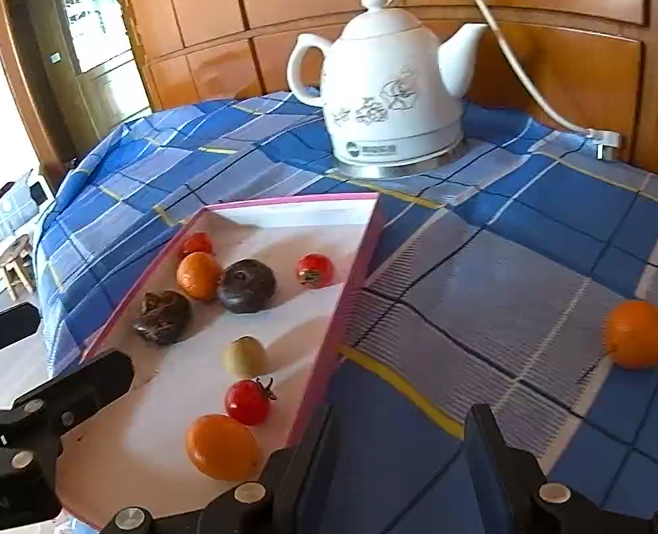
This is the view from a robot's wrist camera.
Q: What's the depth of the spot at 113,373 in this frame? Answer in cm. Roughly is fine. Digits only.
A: 13
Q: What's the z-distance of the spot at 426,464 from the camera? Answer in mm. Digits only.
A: 182
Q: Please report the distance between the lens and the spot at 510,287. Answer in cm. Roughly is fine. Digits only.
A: 26
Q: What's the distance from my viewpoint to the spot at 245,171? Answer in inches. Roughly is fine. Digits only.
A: 20
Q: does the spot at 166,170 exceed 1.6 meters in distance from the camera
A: No
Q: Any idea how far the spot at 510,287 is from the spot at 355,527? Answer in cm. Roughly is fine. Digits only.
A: 19
